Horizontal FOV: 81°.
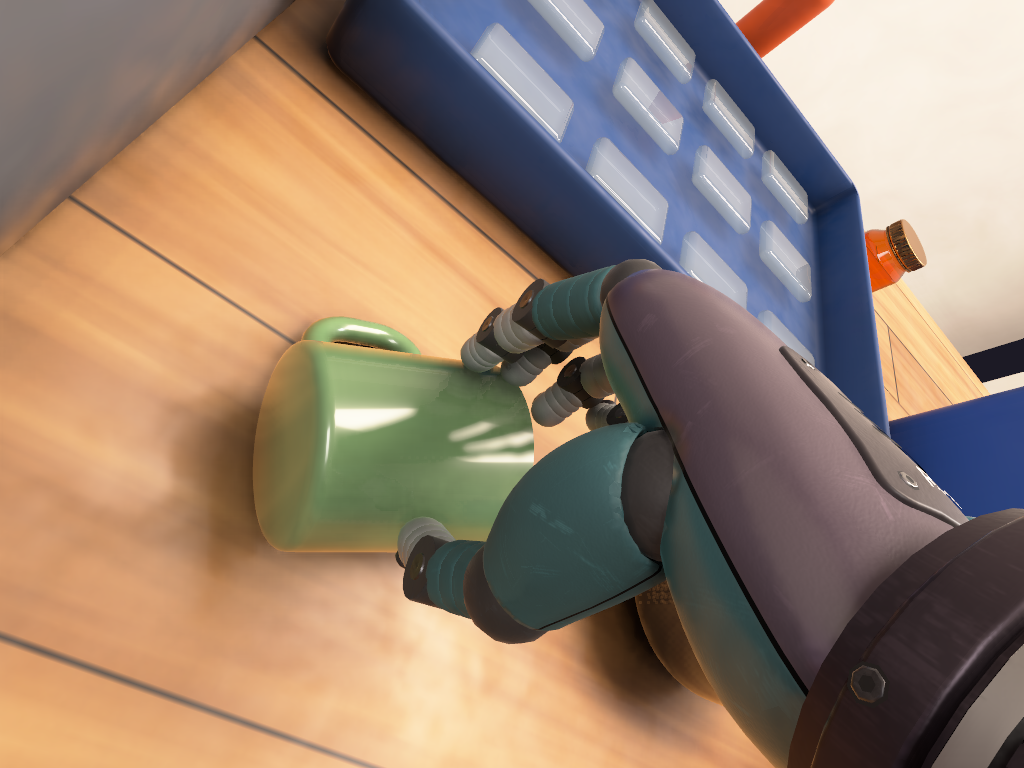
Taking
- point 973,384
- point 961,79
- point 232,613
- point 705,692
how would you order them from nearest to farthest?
point 232,613 → point 705,692 → point 973,384 → point 961,79

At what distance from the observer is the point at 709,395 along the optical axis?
96 millimetres

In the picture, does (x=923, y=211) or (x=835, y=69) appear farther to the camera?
(x=923, y=211)

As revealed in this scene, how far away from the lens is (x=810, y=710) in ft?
0.22

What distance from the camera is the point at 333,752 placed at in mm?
211

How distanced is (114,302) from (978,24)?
8.462 ft

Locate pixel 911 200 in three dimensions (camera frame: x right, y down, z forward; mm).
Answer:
(1583, -727, 2389)

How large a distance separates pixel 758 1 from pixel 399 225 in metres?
2.25

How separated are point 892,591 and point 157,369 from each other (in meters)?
0.23

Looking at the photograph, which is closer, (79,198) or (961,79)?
(79,198)

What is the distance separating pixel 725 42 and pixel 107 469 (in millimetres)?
659

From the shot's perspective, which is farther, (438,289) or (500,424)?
(438,289)

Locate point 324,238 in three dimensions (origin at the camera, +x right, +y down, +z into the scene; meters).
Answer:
(-0.087, -0.067, 0.279)

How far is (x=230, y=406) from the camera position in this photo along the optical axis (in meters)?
0.23

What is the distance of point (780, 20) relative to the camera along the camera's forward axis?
0.63m

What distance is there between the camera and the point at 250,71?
28.3 centimetres

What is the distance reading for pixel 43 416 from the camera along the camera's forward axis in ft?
0.62

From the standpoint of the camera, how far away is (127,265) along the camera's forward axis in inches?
8.67

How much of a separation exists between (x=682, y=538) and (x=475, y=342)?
13.4cm

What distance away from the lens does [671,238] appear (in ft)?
1.57

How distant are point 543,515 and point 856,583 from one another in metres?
0.05

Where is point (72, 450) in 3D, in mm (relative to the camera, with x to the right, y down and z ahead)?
(-140, 21, 192)

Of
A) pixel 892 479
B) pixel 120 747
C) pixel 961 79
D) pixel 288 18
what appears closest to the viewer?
pixel 892 479
